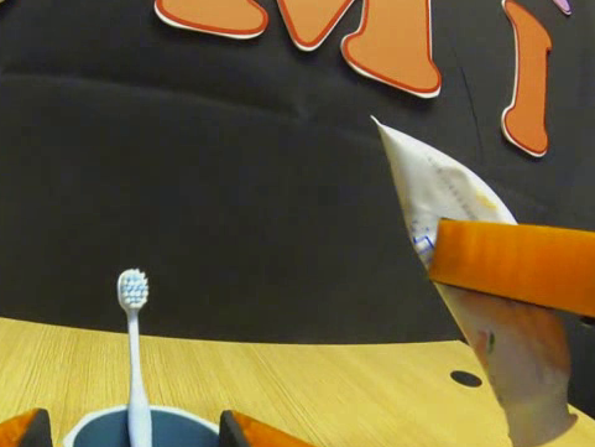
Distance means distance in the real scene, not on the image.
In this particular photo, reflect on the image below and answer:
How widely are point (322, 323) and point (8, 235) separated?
435 millimetres

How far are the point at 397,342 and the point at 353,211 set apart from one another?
289 mm

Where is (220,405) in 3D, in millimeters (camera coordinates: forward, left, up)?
(344, 61, -199)

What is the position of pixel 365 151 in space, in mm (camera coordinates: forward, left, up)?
(494, -91, 100)

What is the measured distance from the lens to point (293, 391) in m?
0.408

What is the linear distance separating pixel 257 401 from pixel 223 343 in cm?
13.7

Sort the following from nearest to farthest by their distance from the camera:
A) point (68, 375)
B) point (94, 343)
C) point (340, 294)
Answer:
point (68, 375), point (94, 343), point (340, 294)

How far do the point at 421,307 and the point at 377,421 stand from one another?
297 mm

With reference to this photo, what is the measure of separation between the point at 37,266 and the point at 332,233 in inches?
14.37

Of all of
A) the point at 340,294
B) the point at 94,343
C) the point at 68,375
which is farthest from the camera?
the point at 340,294

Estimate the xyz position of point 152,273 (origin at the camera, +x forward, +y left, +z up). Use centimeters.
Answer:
(42.9, 16.5, -6.5)

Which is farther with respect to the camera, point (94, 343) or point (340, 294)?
point (340, 294)

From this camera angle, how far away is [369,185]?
20.11 inches

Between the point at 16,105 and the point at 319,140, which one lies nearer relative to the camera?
the point at 16,105

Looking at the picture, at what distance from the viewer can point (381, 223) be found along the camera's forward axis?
54.0cm

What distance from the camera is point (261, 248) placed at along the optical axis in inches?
18.73

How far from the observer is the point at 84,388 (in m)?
0.304

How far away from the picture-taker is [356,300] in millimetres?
565

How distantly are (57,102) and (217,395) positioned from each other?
0.386 metres

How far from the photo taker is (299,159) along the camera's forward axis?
18.15 inches

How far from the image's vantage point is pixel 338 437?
335 millimetres

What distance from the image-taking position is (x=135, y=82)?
14.32 inches

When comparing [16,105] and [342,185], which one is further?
[342,185]
